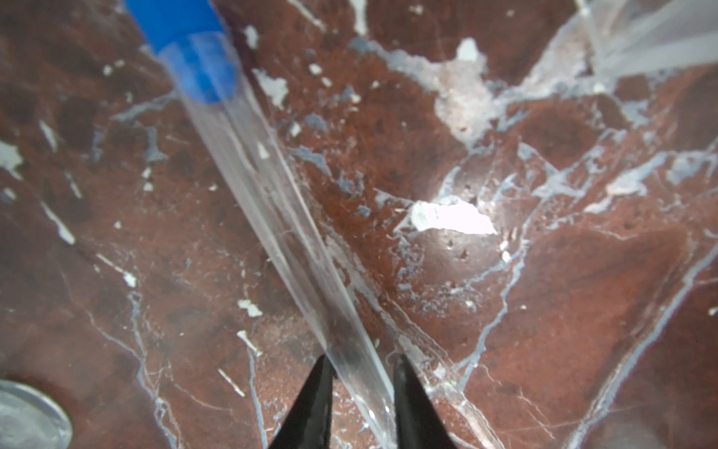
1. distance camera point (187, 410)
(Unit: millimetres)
113 millimetres
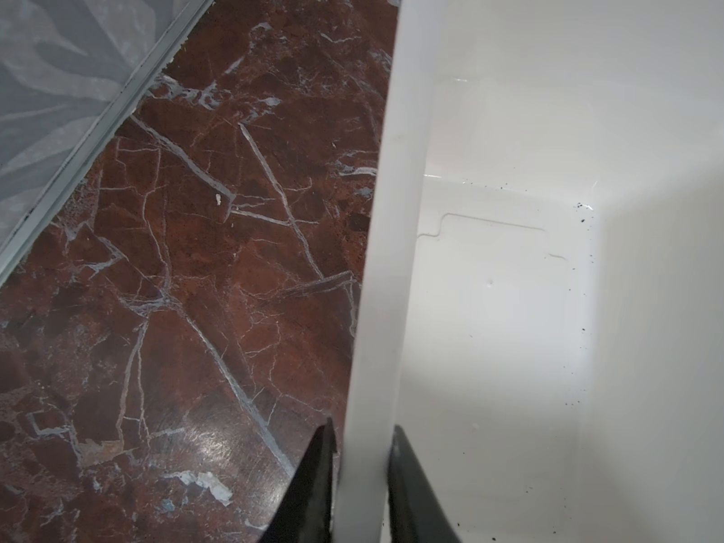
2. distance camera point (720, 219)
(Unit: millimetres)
179 millimetres
